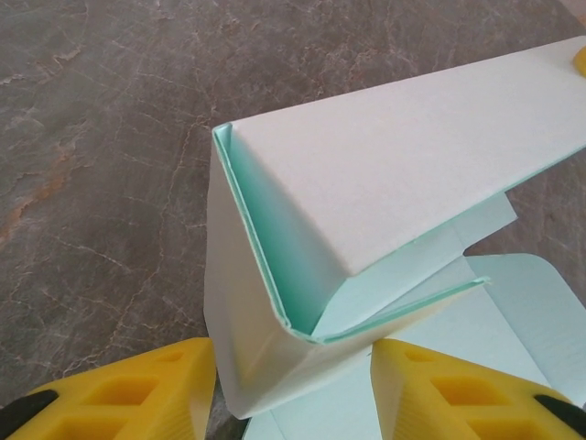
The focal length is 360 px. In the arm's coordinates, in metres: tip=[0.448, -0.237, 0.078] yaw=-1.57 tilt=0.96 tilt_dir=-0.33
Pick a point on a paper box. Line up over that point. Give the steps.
Paper box: pixel (385, 174)
Where the gripper would land: (230, 366)
Offset right in the image ≈ -0.003 m
Offset up in the image ≈ 0.027 m
Image right, in the arm's axes = (cos(yaw), sin(yaw)) = (cos(-1.57), sin(-1.57)) = (0.001, -1.000)
Image up, in the arm's axes = (-sin(yaw), cos(yaw)) = (1.000, 0.001)
Move = offset right × image right + offset up × image up = -0.003 × (0.001, -1.000) + 0.027 × (1.000, 0.001) = (0.027, 0.003) m
Goal = tip + move = (0.448, -0.237) + (0.027, 0.003) = (0.475, -0.234) m
Distance to move = √(0.027² + 0.003²) = 0.027 m
Already lined up (within 0.02 m)? 0.027 ≥ 0.02, so no
